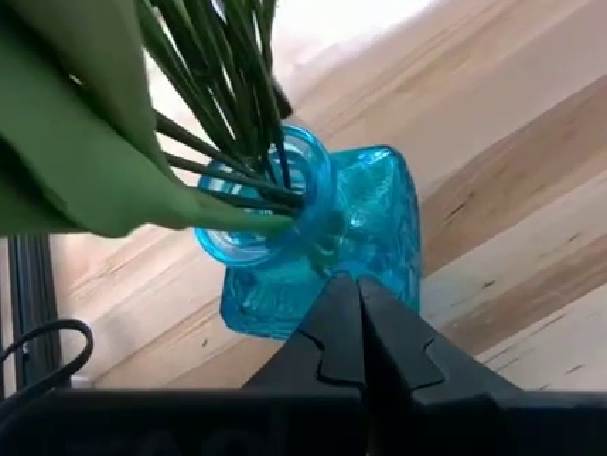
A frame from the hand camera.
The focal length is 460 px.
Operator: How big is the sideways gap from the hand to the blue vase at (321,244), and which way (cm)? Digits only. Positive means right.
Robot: -0.9
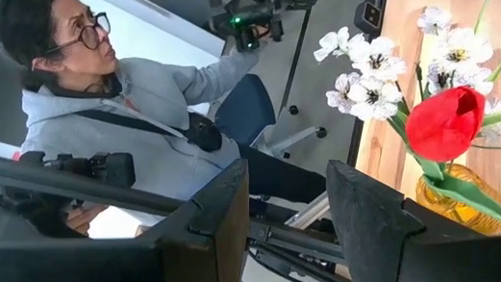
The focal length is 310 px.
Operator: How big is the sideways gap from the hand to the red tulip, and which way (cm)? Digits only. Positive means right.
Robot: +6.9
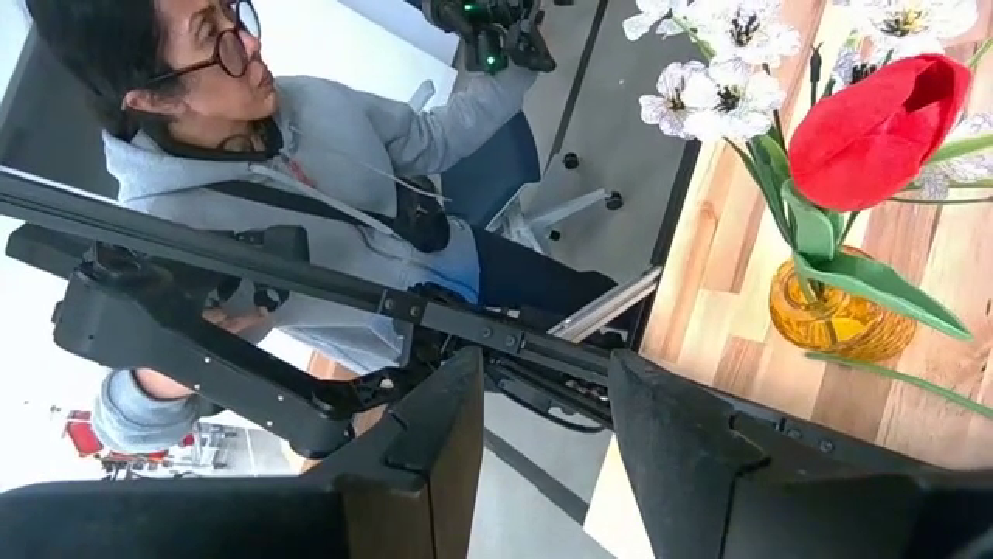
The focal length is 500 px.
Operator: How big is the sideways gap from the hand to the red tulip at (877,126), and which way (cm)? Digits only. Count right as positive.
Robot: +7.3
